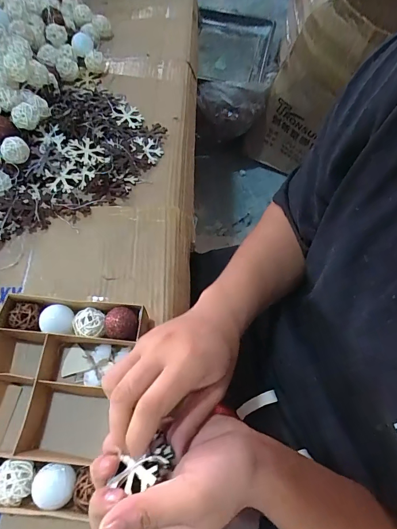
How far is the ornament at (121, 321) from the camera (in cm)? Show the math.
Edge pixels: (121, 306), (121, 340)
Physical span ≈ 3.9 cm
Span in pixels = 340 − 306 = 34 px
Focal length ≈ 340 px
Distance = focal length × physical span ÷ span in pixels = 340 × 3.9 ÷ 34 = 39.0 cm
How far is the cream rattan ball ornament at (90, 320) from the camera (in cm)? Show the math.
Edge pixels: (72, 322), (104, 322)
Physical span ≈ 3.9 cm
Span in pixels = 104 − 72 = 32 px
Distance = focal length × physical span ÷ span in pixels = 340 × 3.9 ÷ 32 = 41.4 cm
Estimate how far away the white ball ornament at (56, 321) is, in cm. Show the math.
Edge pixels: (38, 319), (73, 318)
Physical span ≈ 4.2 cm
Span in pixels = √((73 − 38)² + (319 − 318)²) = 35 px
Distance = focal length × physical span ÷ span in pixels = 340 × 4.2 ÷ 35 = 40.8 cm
